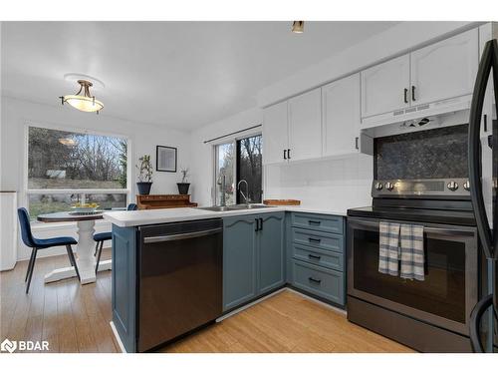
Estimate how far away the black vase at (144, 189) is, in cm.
441.0
